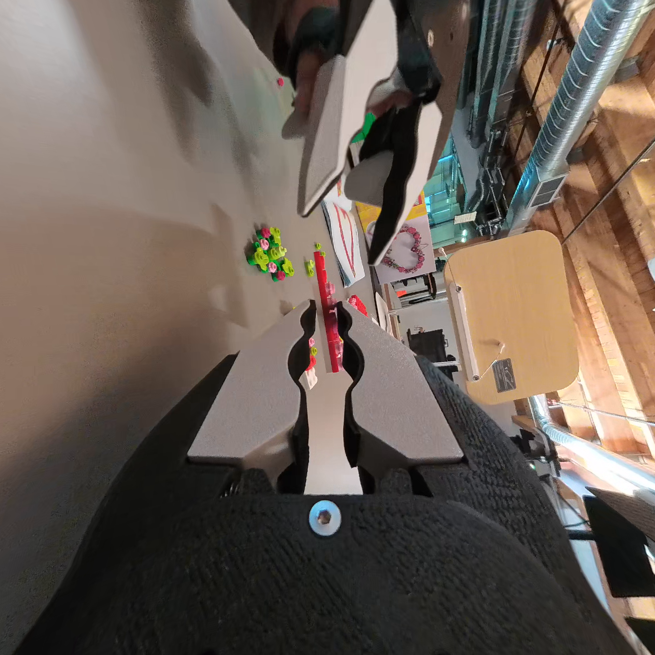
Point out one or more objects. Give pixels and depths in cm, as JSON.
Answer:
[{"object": "instruction booklet", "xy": [345, 244], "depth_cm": 43.2}, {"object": "red plate", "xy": [329, 329], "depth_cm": 14.4}, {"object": "wooden chair seat", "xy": [510, 319], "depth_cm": 57.5}]

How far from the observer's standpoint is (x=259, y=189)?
213 mm

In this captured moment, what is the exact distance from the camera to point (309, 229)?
302 mm

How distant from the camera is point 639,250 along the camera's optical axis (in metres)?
3.418

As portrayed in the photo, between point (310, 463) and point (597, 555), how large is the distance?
24.225 ft

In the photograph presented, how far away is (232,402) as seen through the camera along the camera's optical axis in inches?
3.07

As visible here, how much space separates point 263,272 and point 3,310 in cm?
13.3

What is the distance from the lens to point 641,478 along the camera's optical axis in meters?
2.985

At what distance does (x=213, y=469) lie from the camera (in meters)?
0.062

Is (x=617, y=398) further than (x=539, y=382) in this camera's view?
Yes

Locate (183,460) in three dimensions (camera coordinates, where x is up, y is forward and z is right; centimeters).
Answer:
(-3.1, 6.4, -3.4)

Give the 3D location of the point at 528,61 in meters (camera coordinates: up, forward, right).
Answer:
(4.351, 4.490, 3.286)

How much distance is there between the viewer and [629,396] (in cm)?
410.8

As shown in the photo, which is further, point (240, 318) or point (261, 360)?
point (240, 318)

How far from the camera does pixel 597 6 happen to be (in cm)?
215.8

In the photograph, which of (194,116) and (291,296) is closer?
(194,116)

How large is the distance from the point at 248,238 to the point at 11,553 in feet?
0.551

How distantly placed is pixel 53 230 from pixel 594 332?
6444mm
